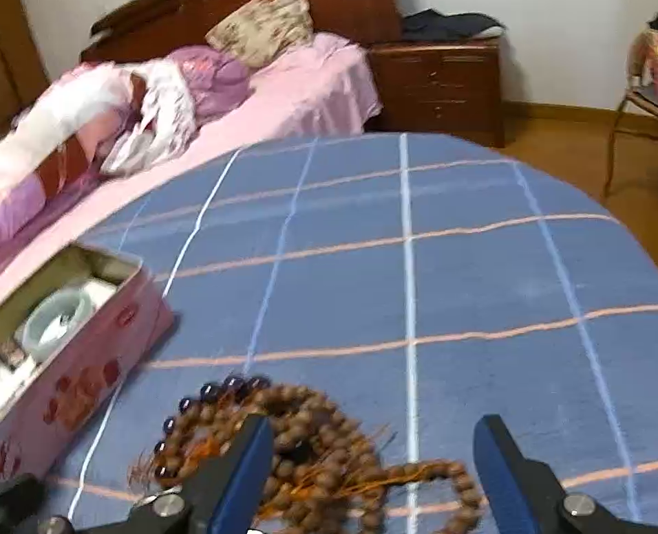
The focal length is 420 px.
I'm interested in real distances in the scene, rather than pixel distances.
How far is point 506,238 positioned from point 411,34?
166.3cm

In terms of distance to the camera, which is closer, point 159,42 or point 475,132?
point 475,132

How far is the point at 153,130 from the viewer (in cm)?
104.9

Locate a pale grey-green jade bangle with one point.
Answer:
[59, 313]

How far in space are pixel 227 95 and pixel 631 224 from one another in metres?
1.365

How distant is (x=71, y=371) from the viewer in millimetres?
216

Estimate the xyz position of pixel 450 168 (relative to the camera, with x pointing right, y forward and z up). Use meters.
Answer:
(0.100, 0.337, 0.085)

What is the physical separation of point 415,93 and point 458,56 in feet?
0.810

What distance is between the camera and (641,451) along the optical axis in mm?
126

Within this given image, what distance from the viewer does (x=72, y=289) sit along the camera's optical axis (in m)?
0.321

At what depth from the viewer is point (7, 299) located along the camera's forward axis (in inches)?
11.37

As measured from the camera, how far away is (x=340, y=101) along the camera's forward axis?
1381 mm

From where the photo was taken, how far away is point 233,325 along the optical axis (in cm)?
26.2

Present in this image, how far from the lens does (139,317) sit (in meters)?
0.256

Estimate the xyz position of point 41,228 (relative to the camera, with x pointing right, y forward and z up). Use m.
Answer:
(-0.762, 0.930, 0.124)

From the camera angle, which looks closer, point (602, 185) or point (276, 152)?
point (276, 152)

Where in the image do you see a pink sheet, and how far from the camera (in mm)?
(269, 113), 1153 mm

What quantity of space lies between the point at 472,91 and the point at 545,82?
546 millimetres

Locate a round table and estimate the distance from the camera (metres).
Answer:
(517, 285), 0.223 metres

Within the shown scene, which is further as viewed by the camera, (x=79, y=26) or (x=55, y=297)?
(x=79, y=26)
